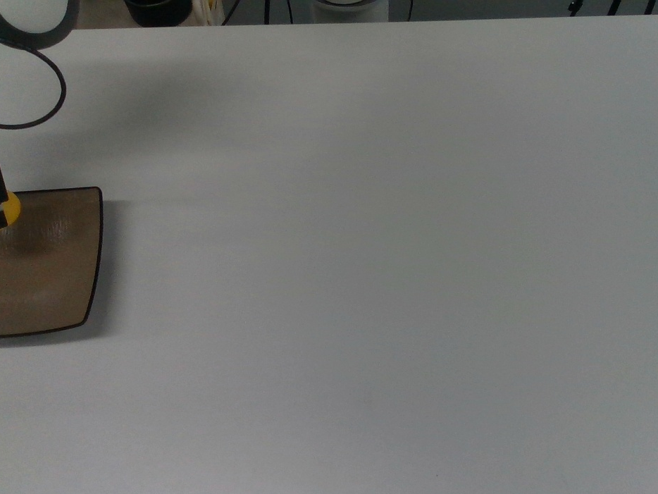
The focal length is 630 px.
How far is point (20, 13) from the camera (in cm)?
60.2
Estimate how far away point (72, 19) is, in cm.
65.0
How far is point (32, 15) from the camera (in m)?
0.610
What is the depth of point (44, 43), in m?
0.644
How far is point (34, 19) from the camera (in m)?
0.612
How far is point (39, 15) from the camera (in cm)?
61.4
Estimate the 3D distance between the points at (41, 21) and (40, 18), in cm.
0.3
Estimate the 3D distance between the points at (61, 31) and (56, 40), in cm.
1.5
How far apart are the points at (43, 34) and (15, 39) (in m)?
0.026
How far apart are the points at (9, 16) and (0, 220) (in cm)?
27.5
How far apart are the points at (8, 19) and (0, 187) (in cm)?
21.6
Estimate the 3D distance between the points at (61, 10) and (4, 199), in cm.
24.9
